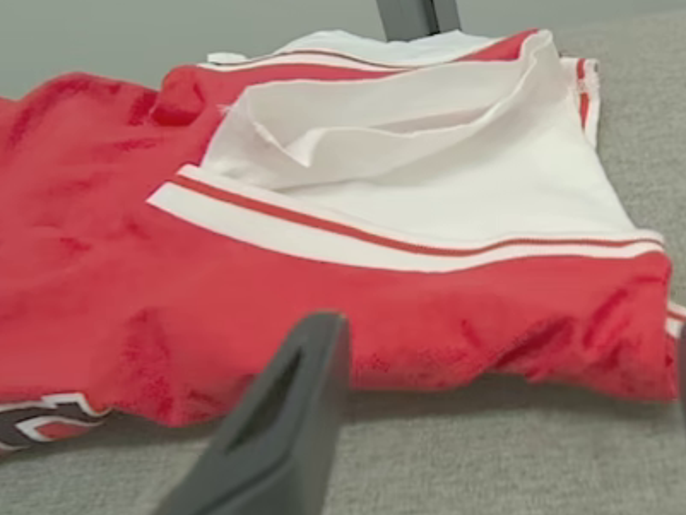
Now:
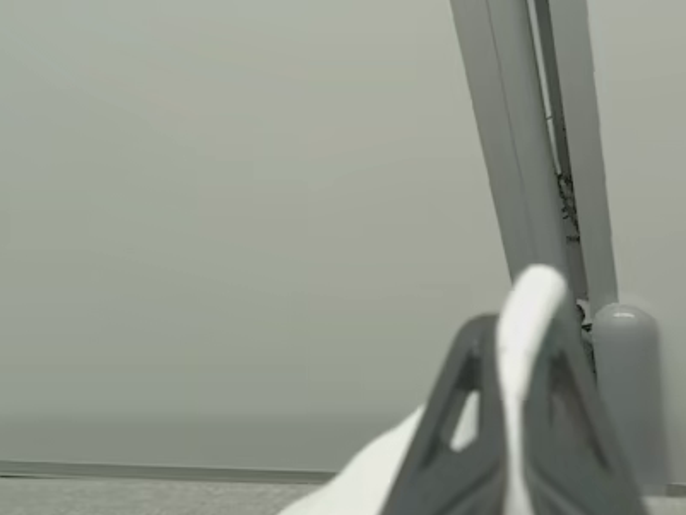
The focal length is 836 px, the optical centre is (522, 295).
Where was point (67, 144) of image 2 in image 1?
out of view
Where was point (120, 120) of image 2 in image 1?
out of view
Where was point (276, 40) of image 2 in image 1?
out of view
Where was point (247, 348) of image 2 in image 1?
hidden
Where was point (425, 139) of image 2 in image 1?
out of view
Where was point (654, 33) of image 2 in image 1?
out of view
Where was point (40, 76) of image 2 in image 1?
out of view
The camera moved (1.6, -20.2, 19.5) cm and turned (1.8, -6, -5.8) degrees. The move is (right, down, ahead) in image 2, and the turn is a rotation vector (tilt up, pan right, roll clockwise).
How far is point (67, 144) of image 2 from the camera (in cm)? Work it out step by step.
Match in image 1: out of view, so can't triangulate
Depth by eye ~ 47.9 cm
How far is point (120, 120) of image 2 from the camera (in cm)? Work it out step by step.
Match in image 1: out of view, so can't triangulate
Depth by eye ~ 46.3 cm
